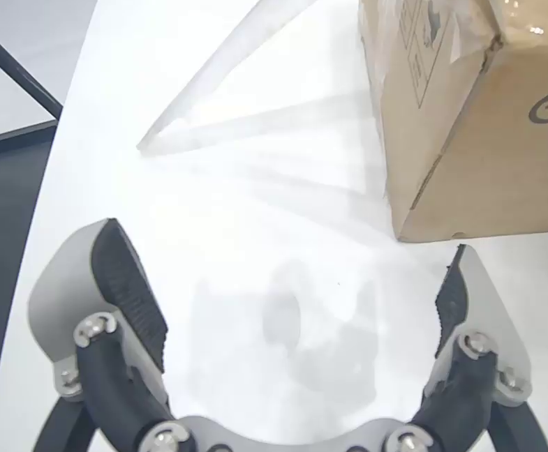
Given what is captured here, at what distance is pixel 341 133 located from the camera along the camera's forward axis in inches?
10.84

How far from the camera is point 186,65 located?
1.106 feet

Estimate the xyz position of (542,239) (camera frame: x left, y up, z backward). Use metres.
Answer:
(-0.180, -0.009, -0.212)

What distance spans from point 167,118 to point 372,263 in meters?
0.192

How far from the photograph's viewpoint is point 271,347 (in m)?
0.221

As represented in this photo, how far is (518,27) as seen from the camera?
8.5 centimetres

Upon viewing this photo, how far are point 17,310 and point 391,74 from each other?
1.063 feet

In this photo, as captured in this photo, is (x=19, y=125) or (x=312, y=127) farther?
(x=19, y=125)

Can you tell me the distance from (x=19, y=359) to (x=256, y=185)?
223 millimetres

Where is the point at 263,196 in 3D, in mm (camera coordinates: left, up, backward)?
(8, 24, -266)

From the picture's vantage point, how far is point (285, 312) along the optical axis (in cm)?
22.9

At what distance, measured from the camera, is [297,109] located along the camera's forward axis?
293mm

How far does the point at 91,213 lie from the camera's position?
11.23 inches

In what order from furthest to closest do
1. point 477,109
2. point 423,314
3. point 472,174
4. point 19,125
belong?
point 19,125
point 423,314
point 472,174
point 477,109

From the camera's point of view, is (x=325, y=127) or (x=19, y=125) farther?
(x=19, y=125)

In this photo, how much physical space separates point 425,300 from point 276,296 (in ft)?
0.325

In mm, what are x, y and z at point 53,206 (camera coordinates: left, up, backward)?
(194, 17, -294)

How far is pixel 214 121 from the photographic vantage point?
0.997ft

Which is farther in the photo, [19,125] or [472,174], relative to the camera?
[19,125]

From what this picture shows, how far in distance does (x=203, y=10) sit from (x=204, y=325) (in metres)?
0.335

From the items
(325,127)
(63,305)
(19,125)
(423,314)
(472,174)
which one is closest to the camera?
(63,305)

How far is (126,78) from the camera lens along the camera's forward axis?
1.128ft

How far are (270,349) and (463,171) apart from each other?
0.514 feet
